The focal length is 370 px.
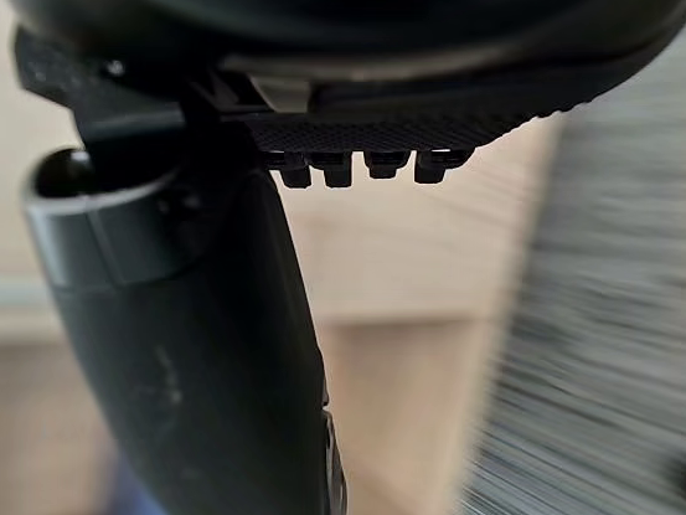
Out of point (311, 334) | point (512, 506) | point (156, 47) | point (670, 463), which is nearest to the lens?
point (156, 47)

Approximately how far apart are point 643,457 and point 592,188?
382 millimetres

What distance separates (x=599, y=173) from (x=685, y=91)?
0.138m

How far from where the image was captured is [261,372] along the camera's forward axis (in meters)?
0.061

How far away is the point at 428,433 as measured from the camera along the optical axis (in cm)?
66.0

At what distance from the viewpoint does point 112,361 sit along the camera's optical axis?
0.055m

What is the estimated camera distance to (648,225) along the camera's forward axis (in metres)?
0.483

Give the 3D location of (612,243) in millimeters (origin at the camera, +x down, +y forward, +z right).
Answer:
(-20, 514, 390)

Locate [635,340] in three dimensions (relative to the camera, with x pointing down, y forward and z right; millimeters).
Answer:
(114, 483, 403)

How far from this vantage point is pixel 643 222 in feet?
1.603

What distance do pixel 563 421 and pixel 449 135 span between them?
62.9 centimetres

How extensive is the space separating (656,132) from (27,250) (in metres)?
0.680

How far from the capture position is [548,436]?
556 mm

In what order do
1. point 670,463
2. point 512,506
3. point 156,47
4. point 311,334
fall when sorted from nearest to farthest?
point 156,47
point 311,334
point 670,463
point 512,506

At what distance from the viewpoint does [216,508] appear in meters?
0.071

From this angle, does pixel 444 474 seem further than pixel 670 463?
Yes

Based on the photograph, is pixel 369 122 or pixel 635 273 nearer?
pixel 369 122

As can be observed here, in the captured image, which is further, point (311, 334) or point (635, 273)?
point (635, 273)

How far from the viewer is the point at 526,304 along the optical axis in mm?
598

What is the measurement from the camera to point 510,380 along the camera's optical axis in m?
0.608

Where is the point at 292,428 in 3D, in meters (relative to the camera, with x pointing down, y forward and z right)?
(0.032, 0.069, -0.009)

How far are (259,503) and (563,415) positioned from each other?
0.618m

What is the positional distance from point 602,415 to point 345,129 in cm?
62.4
